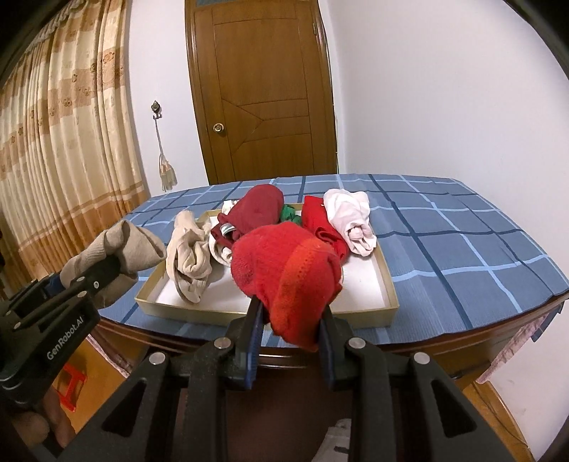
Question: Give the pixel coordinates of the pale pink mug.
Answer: I can't find the pale pink mug in this picture.

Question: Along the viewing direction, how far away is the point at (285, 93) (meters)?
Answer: Approx. 1.169 m.

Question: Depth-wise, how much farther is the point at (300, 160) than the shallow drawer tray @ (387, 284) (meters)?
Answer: Approx. 1.208 m.

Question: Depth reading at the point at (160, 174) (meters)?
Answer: Approx. 1.218 m.

